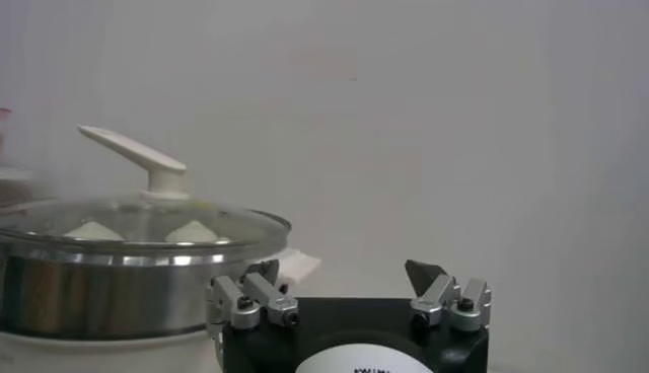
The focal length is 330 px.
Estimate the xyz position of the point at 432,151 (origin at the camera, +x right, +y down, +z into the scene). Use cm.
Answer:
(17.7, -6.2, 56.3)

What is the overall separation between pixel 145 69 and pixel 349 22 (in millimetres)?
476

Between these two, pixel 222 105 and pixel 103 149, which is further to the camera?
pixel 103 149

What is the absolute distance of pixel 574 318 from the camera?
51.7cm

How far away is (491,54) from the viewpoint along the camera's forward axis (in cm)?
53.5

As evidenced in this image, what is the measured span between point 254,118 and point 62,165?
55.0 centimetres

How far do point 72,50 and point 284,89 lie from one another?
59.5 cm

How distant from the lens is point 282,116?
643 mm

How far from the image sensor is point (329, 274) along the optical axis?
0.62m

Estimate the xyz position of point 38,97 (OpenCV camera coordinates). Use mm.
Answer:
(-750, -233, 851)

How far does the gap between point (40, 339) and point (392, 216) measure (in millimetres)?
476

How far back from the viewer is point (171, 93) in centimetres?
72.3

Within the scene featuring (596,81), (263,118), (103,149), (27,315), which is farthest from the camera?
(103,149)

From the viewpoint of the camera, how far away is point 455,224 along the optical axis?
21.93 inches

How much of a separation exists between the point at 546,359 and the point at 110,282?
0.62 meters

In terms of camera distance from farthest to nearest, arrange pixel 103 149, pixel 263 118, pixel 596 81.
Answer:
pixel 103 149, pixel 263 118, pixel 596 81

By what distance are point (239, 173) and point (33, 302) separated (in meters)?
0.44

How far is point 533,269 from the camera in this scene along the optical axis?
0.53m

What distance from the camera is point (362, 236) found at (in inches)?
23.66

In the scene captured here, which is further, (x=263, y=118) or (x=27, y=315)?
(x=263, y=118)

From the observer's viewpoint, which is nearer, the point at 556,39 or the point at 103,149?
the point at 556,39

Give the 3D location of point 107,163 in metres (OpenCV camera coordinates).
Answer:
(-0.522, -0.057, 0.781)

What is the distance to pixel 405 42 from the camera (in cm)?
57.3
